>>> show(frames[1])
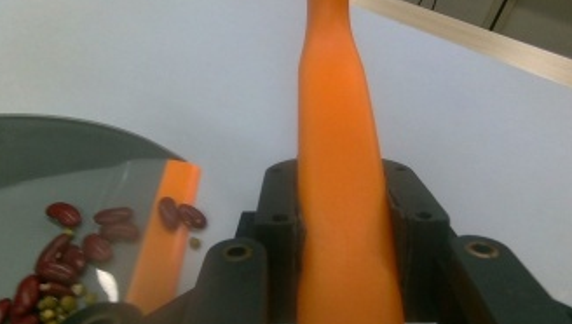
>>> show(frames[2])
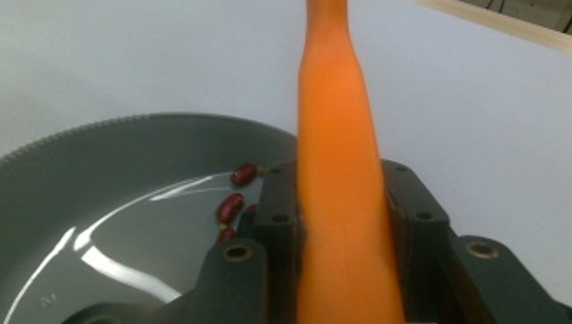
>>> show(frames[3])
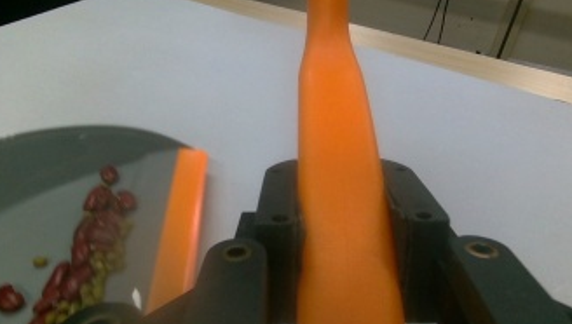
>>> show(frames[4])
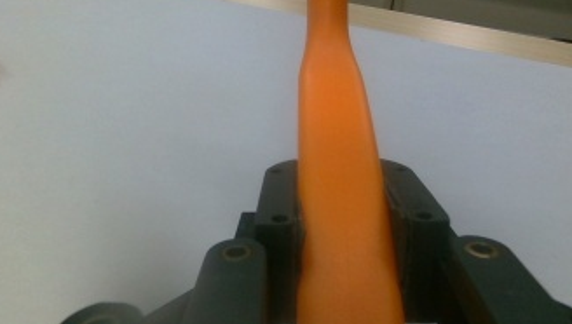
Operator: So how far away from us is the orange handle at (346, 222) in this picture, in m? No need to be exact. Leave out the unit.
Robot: 0.09
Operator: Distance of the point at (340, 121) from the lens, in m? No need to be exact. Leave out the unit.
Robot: 0.12
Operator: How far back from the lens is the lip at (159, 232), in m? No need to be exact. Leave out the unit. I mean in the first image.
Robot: 0.17
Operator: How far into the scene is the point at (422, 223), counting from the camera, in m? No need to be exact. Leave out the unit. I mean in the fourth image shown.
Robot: 0.07
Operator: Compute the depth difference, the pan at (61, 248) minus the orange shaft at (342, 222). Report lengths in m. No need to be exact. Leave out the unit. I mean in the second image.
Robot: 0.08
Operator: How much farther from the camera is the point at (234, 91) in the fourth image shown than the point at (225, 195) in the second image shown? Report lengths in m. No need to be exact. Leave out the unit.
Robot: 0.09
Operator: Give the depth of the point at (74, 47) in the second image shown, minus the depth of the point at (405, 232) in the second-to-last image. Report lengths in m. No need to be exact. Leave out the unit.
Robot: 0.20
